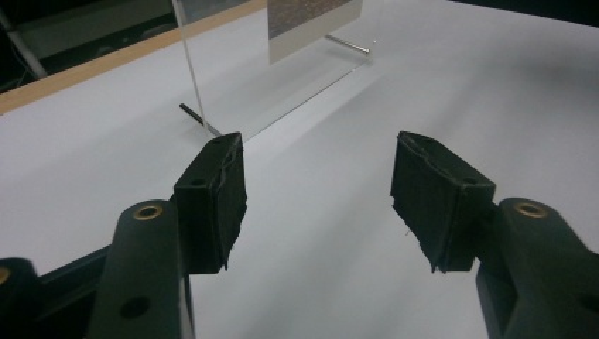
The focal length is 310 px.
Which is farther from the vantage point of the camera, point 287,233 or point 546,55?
point 546,55

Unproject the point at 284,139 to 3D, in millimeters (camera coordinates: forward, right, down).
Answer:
(283, -14, -28)

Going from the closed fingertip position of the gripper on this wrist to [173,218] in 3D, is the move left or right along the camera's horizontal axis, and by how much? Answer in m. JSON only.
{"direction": "left", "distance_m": 0.034}

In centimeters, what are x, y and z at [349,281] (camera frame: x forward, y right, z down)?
(18.9, 3.1, 6.9)

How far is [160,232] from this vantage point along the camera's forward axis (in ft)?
0.221

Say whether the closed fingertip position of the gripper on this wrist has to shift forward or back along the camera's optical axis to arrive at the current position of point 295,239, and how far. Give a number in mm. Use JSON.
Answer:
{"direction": "forward", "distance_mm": 103}

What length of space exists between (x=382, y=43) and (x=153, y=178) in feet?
1.120

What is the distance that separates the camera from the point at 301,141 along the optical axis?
0.280 metres

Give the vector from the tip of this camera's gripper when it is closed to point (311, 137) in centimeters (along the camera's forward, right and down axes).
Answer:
(17.6, 0.6, -2.5)

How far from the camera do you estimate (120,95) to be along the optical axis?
0.346 meters

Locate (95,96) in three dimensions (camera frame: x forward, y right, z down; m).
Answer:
(0.346, -0.232, -0.083)

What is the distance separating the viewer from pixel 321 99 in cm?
32.8

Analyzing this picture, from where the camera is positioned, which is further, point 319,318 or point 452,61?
point 452,61

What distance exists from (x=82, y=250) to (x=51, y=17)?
170.5cm

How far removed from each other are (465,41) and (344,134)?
270mm

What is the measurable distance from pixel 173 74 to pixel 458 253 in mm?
382

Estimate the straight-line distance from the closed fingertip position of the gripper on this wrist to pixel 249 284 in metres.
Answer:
0.117

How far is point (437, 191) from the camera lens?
0.083m

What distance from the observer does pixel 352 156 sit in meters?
0.266

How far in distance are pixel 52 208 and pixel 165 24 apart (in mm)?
1836

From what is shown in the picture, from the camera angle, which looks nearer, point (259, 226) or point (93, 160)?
point (259, 226)

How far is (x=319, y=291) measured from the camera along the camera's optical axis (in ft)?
0.608

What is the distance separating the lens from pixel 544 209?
0.070 metres

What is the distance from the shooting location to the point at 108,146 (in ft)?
0.937

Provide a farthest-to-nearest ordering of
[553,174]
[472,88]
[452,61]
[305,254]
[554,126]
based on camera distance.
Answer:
[452,61]
[472,88]
[554,126]
[553,174]
[305,254]

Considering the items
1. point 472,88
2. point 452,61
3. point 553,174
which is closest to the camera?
point 553,174

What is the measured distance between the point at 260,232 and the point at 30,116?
0.297 m
